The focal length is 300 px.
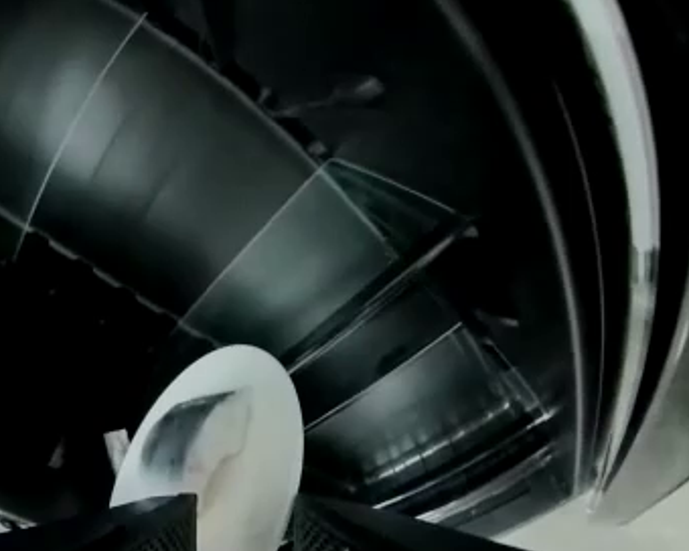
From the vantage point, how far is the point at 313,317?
1.406 ft

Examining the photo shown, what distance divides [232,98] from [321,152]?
10.8cm

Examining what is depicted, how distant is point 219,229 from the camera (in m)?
0.346

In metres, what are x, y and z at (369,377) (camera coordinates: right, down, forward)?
(0.033, 0.116, 0.352)

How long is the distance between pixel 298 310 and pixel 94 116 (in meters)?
0.344

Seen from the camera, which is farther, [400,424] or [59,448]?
[400,424]

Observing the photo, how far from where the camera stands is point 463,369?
14.68 inches

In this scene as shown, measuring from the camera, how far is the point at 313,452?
14.72 inches

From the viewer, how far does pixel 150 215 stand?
0.313 metres

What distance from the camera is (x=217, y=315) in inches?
15.18

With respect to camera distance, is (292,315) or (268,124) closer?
(268,124)

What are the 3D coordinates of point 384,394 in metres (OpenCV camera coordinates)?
(0.053, 0.139, 0.363)

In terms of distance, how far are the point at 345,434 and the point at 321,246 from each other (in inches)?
9.70

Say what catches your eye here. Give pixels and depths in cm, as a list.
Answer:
- dark open fridge (183, 201): 32.0 cm

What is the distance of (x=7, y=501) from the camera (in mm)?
83

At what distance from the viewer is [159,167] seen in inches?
11.71

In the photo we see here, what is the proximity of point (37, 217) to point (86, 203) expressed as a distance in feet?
0.239

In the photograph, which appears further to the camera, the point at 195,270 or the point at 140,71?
the point at 195,270
